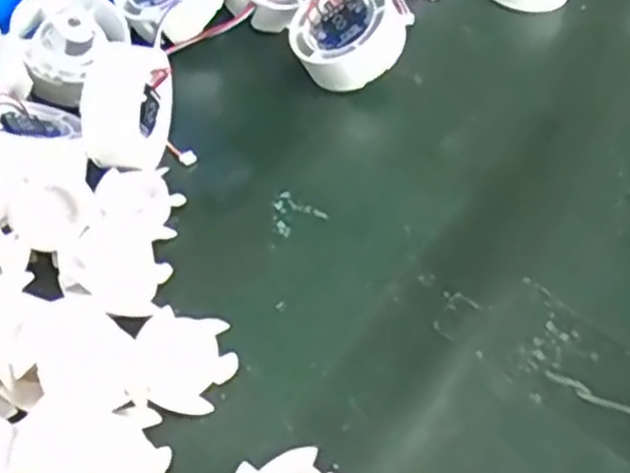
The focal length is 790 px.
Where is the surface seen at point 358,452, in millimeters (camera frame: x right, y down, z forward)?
(15, 76, 274)

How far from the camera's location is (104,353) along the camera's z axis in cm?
28.0

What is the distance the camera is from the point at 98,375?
27.5cm

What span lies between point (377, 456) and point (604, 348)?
0.337 feet

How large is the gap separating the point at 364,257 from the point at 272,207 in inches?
1.87

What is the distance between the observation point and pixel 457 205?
0.358 m

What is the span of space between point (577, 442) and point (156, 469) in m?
0.148

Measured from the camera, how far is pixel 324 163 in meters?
0.371

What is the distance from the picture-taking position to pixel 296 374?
0.973ft

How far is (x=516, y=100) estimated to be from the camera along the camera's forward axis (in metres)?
0.406

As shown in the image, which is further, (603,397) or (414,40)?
(414,40)

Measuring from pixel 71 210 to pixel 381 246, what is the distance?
0.428 ft

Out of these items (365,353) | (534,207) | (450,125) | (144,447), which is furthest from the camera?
(450,125)

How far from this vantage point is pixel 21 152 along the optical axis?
325mm

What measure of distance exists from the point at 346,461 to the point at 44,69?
0.770 feet

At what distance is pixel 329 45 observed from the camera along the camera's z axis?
39.1 cm

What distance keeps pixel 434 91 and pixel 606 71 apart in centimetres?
9.5

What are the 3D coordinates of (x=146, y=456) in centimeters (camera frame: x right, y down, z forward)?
(-5.7, 7.4, 26.7)

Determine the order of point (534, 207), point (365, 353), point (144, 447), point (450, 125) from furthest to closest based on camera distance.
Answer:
point (450, 125)
point (534, 207)
point (365, 353)
point (144, 447)

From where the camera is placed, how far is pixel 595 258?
34.0 centimetres

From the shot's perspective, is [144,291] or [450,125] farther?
[450,125]

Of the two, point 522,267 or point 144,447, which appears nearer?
point 144,447

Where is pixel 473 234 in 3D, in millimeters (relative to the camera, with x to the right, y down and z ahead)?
(69, -1, 343)
